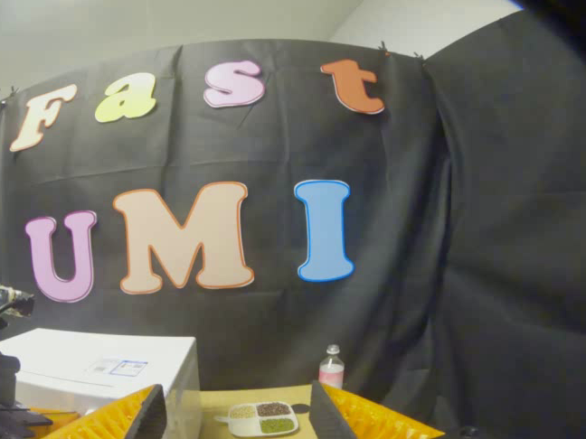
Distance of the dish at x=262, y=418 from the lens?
Estimated at 496 mm.
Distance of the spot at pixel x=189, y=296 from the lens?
Estimated at 687 mm.
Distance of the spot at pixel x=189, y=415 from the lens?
Estimated at 362 mm.
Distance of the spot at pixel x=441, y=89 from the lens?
Estimated at 833 mm.
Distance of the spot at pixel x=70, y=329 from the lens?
Estimated at 605 mm.
